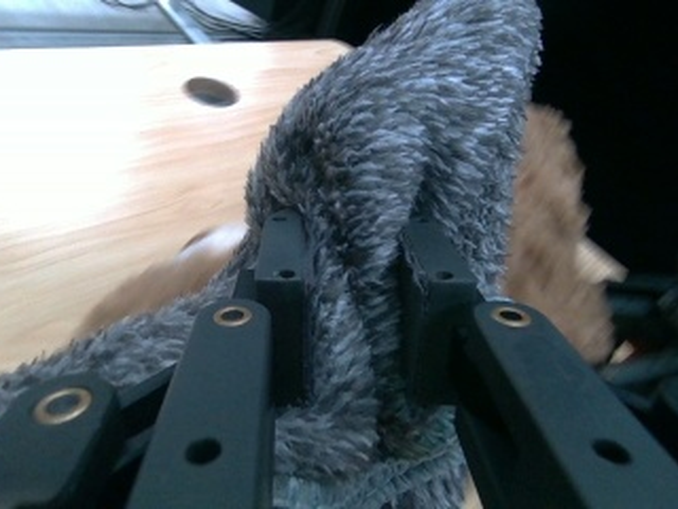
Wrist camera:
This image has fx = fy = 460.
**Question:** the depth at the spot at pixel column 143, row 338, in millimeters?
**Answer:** 97mm.

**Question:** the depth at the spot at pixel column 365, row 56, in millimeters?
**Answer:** 111mm.

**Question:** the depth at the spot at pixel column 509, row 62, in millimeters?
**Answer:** 111mm.

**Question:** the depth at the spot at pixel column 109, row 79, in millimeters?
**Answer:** 382mm.

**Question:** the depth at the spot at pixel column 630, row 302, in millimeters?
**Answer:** 259mm.

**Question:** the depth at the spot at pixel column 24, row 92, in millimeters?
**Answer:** 334mm.

